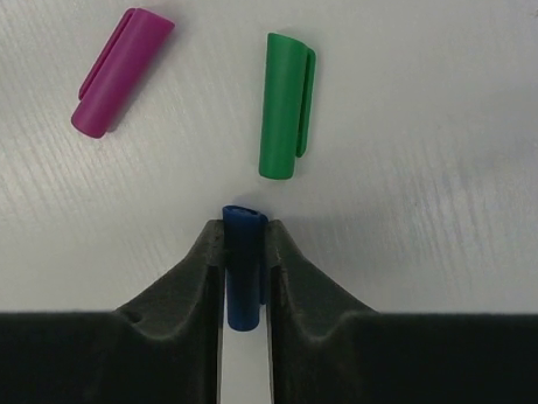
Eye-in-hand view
Prompt: If the image were rotated 90 degrees clockwise, would the magenta cap at (x=141, y=30) be below or above the green cap at (x=290, y=65)?
Response: above

Prompt: If this image were shown on a transparent display and viewed from its front, is the magenta cap at (x=141, y=30) to the left or right of the green cap at (x=290, y=65)?
Response: left

